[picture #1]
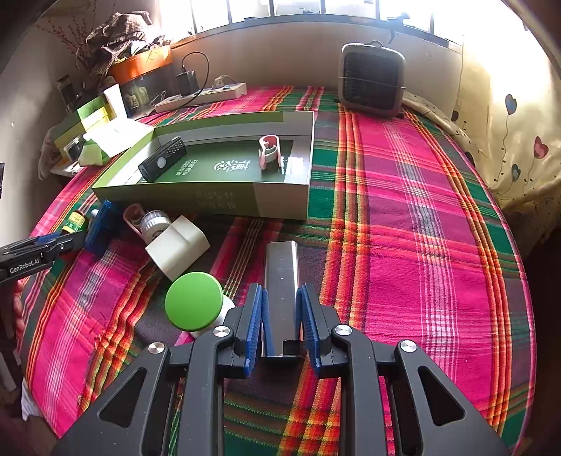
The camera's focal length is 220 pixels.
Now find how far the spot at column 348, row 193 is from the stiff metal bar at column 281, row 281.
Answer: ~10.6 centimeters.
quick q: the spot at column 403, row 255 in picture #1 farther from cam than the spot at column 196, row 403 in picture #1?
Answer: Yes.
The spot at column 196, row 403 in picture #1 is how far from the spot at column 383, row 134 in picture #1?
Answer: ~34.2 centimeters.
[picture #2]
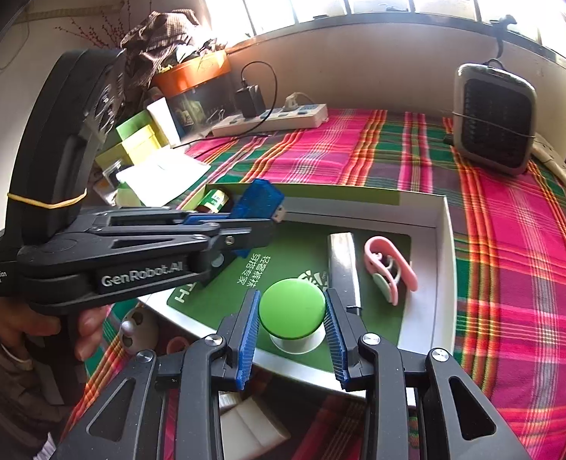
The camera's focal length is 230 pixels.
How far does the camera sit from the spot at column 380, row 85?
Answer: ~40.0 centimeters.
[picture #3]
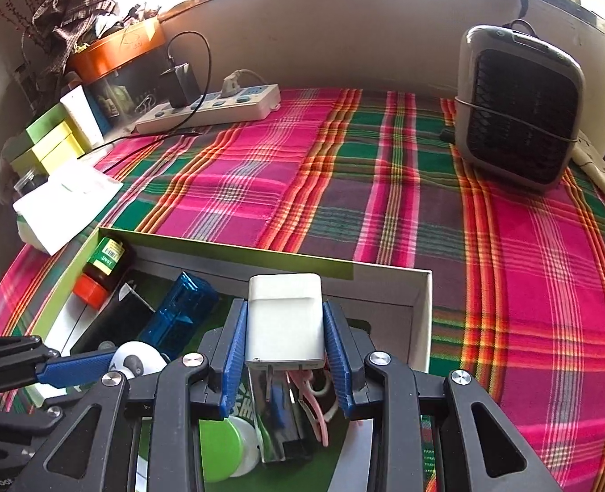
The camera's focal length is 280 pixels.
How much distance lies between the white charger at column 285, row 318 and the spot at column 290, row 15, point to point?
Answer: ~47.0 centimeters.
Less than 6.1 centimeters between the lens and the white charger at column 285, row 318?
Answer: No.
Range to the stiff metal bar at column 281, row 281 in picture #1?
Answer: ~12.3 centimeters.
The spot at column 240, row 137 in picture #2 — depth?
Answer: ~42.4 centimeters.
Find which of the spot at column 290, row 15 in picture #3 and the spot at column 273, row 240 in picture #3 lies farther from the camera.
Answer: The spot at column 290, row 15 in picture #3.
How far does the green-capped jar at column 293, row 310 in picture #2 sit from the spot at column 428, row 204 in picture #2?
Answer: ~13.4 centimeters.
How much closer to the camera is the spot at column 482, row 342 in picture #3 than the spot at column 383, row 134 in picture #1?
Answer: 14.0 centimeters.
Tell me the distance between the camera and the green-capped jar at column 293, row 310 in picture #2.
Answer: ~10.6 centimeters.
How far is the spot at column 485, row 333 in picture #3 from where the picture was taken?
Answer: ~12.6 centimeters.
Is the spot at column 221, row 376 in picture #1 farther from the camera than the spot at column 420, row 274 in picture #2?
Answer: No.
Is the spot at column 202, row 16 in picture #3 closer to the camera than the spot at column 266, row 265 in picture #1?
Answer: No.
